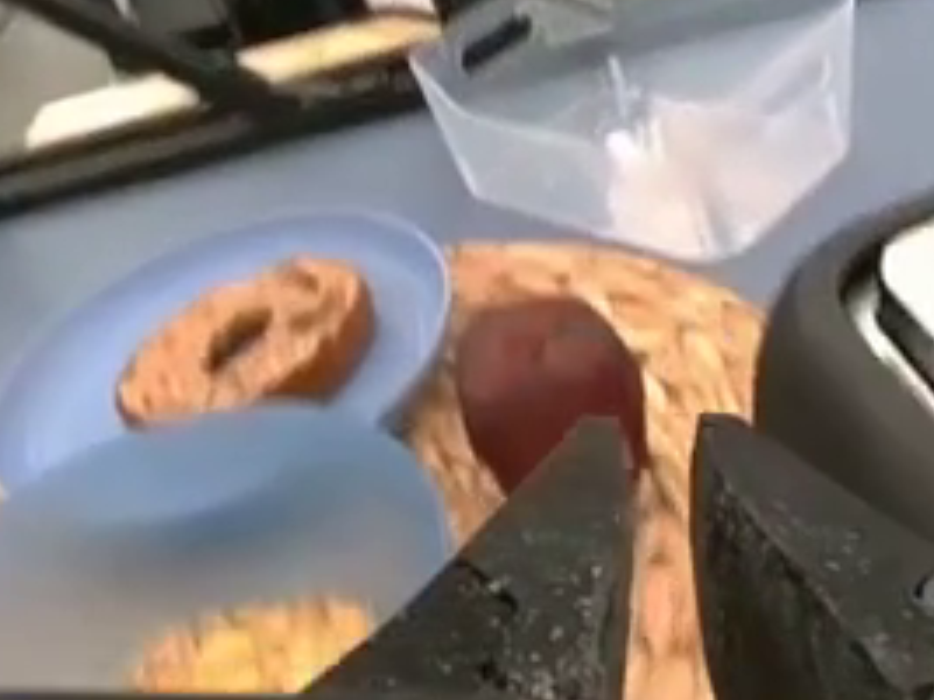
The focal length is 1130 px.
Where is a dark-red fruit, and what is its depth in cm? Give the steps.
Position in the image: (547, 362)
Opposite edges: (463, 406), (639, 374)
Size in pixels = sqrt((639 - 463)**2 + (406 - 374)**2) = 179 px
True size ~ 5.4 cm
Depth = focal length * true size / size in pixels = 1130 * 5.4 / 179 = 34.1 cm
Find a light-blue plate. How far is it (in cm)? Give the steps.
Position in the image: (260, 505)
Opposite edges: (102, 447), (153, 637)
Size in pixels = sqrt((153 - 102)**2 + (637 - 447)**2) = 197 px
True size ~ 6.5 cm
Depth = focal length * true size / size in pixels = 1130 * 6.5 / 197 = 37.3 cm
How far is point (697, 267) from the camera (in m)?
0.498
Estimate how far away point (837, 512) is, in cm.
8.2
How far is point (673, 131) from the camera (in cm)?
46.1
